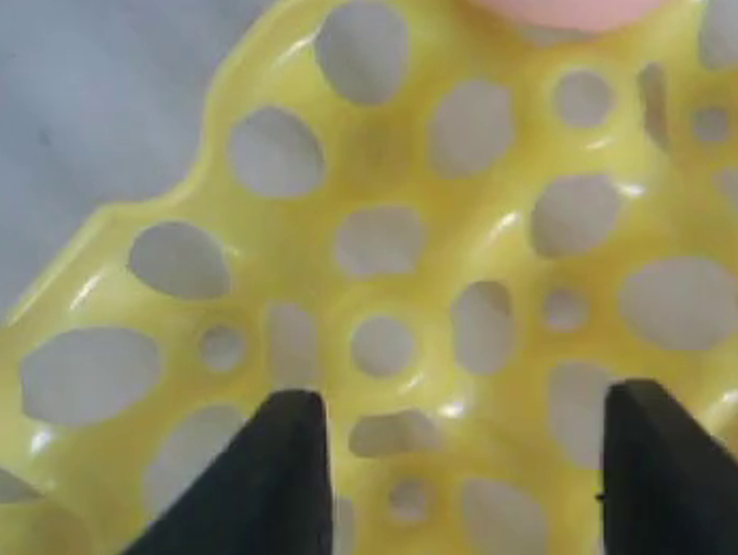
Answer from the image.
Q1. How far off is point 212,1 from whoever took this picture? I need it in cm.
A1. 21.4 cm

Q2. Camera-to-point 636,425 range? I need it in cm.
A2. 10.5 cm

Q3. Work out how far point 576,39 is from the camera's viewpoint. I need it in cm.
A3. 16.9 cm

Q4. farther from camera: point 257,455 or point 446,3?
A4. Point 446,3

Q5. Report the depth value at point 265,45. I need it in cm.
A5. 18.7 cm

